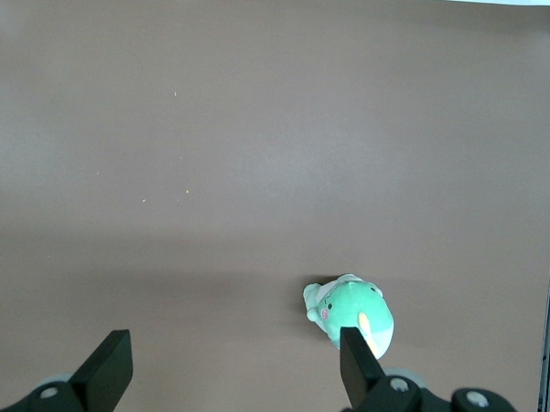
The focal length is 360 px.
(1) What's the remaining forward stroke to the green plush toy @ <350, 301>? Reply in plain English.
Solution: Looking down the gripper's axis, the fingertips are behind the green plush toy @ <350, 301> by 32.2 cm.
(2) sideways offset the green plush toy @ <350, 301> vs gripper
Reply in plain English.
Solution: Lining my fingers up with the green plush toy @ <350, 301> takes a sideways move of 14.1 cm right.
